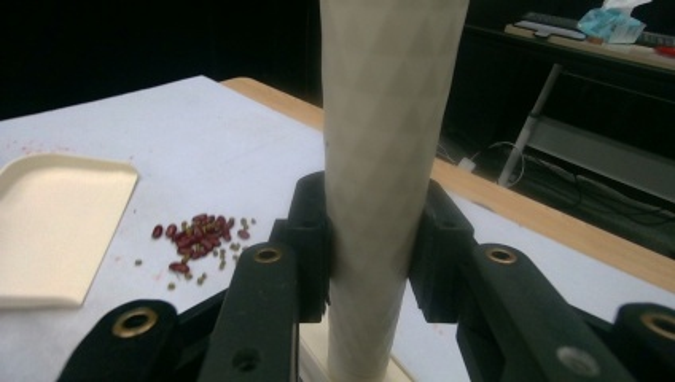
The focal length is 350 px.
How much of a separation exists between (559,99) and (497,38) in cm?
62.9

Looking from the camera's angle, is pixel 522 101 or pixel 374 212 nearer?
pixel 374 212

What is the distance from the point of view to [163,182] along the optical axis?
387 millimetres

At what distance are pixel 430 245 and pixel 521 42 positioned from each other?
1.083m

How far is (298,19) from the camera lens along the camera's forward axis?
4.887 ft

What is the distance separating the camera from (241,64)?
4.968ft

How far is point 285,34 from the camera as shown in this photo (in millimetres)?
1546

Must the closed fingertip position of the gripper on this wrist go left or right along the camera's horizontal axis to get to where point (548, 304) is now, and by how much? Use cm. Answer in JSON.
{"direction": "right", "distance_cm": 2.6}

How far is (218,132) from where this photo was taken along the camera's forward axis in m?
0.489

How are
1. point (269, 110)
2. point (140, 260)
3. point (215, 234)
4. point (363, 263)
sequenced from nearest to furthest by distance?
point (363, 263)
point (140, 260)
point (215, 234)
point (269, 110)

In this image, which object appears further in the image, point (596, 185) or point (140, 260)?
point (596, 185)

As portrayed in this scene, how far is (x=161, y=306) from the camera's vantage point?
6.1cm

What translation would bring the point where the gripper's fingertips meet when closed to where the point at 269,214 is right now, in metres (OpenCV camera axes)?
(-0.079, 0.018, 0.251)

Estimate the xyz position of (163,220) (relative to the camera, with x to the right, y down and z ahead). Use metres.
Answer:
(-0.171, 0.029, 0.340)

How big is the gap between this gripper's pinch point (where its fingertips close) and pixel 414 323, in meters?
0.198

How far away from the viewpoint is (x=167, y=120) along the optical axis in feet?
1.655

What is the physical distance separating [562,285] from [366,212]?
331 mm

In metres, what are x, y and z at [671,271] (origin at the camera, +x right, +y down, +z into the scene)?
(0.368, 0.089, 0.380)

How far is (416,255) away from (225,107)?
529mm

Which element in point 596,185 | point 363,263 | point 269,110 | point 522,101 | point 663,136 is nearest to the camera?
point 363,263

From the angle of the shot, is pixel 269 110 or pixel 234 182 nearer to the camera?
pixel 234 182

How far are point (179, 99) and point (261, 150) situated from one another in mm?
208

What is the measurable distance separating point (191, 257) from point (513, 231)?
33.1cm

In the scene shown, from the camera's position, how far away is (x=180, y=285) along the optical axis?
0.927 ft

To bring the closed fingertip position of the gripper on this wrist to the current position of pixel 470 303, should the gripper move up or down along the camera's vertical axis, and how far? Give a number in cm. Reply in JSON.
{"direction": "down", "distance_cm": 1.7}

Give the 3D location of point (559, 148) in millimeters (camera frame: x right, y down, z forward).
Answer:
(968, -182, 1494)

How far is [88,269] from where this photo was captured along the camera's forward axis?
0.285 m
